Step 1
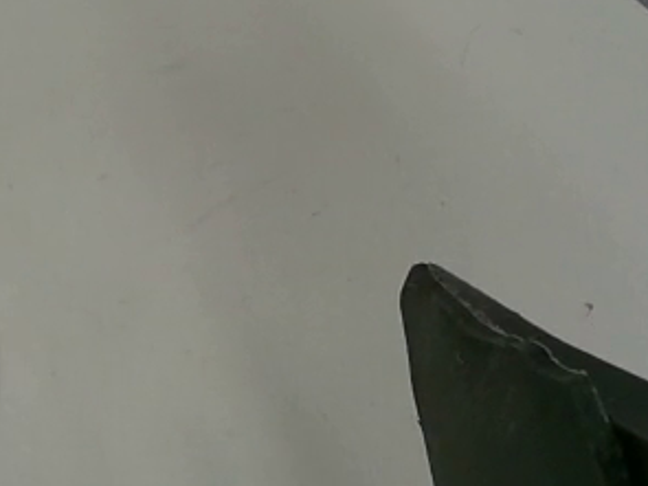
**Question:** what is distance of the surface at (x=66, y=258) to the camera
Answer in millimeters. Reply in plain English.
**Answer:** The surface at (x=66, y=258) sits about 431 mm away.

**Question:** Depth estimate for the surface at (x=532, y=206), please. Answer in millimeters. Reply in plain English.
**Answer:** Around 455 mm.

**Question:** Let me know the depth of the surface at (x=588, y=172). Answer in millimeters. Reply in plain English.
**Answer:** Around 468 mm.

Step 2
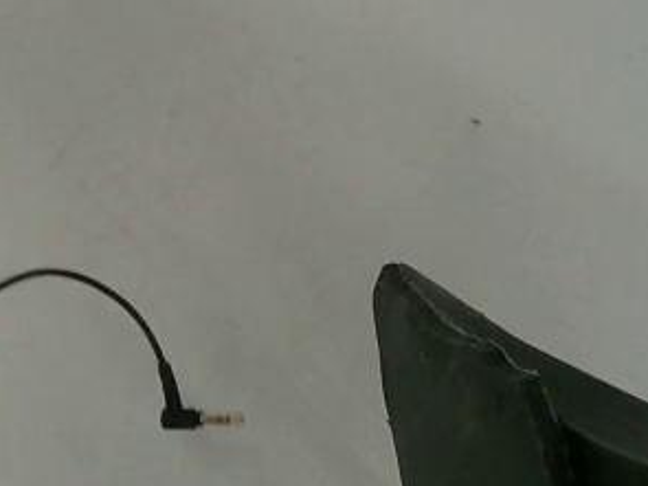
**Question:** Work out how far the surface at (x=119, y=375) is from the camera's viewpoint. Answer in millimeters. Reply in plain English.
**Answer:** The camera is 359 mm from the surface at (x=119, y=375).

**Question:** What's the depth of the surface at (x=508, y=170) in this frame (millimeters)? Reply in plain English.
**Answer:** The surface at (x=508, y=170) sits about 380 mm away.

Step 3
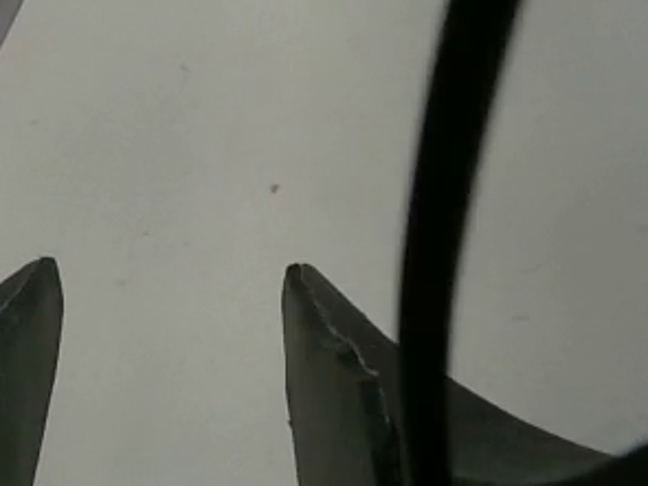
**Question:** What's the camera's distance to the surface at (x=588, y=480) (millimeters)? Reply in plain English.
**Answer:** About 45 mm.

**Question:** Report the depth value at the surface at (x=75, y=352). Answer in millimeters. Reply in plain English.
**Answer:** About 439 mm.

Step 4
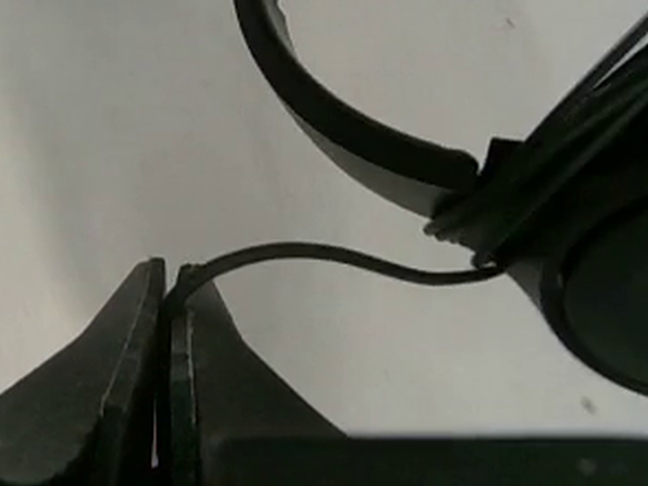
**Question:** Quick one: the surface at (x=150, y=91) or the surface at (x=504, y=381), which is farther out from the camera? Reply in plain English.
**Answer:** Probably the surface at (x=504, y=381).

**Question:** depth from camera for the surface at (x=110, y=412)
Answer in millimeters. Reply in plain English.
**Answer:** Somewhere near 83 mm.

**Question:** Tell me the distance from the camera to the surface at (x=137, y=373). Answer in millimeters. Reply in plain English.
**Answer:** Depth: 95 mm.

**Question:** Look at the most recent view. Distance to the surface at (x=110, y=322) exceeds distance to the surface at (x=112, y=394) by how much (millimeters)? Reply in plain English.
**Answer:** By about 24 mm.

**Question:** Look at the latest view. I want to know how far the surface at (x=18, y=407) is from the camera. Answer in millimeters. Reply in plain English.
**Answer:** Approximately 83 mm.

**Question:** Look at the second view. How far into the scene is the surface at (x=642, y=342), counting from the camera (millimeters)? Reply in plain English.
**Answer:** About 347 mm from the camera.

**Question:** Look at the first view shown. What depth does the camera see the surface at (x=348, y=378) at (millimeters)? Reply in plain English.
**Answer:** I'd say 398 mm.

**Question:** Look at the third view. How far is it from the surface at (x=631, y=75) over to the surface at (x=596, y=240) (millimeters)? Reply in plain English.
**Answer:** That's roughly 133 mm.

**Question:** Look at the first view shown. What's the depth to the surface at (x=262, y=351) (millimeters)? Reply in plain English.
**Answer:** I'd estimate 404 mm.

